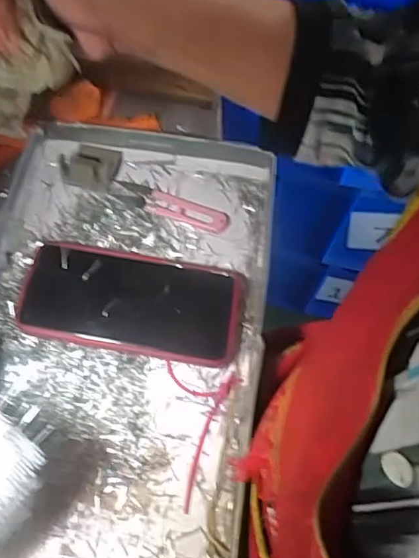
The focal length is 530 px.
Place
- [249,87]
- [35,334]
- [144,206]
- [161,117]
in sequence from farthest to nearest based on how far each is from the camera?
[161,117]
[144,206]
[35,334]
[249,87]

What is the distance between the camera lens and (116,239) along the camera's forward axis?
42.7 centimetres

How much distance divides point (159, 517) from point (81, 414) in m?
0.09

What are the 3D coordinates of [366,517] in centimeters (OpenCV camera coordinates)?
(6.3, 9.6, 21.6)

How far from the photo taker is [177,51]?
0.990 ft

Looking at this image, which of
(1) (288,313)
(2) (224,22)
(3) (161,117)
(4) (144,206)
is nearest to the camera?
(2) (224,22)

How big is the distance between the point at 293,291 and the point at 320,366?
0.81m

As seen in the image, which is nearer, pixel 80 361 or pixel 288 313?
pixel 80 361

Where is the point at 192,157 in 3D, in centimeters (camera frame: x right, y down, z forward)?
(-1.5, -10.7, 46.3)

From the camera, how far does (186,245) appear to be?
434mm

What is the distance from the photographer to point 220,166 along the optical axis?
466mm

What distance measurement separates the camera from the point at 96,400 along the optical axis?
367 mm

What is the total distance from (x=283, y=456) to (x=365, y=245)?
2.072 ft

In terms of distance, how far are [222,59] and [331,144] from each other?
0.334 feet

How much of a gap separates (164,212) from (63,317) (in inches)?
5.02

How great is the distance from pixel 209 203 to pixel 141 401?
179 millimetres

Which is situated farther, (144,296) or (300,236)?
(300,236)

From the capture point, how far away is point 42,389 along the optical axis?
0.36 meters

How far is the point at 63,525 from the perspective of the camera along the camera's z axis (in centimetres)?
33.0

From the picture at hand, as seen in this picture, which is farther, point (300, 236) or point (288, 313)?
point (288, 313)

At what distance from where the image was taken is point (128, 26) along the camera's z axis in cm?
27.6

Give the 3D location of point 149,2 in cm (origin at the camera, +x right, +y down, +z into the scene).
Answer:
(-3.1, -14.2, 26.8)

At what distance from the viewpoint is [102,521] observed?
1.094 ft
